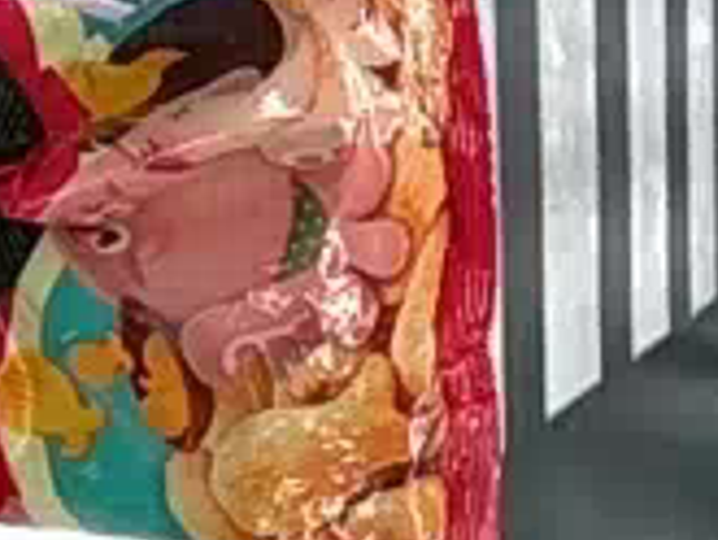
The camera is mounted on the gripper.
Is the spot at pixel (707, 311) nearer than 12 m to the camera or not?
yes
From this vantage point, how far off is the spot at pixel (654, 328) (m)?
4.301 m
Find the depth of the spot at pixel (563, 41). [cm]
324.0 cm
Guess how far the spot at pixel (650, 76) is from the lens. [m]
4.088 m
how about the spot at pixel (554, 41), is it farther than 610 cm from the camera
no
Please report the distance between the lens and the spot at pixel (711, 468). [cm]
528.9 cm
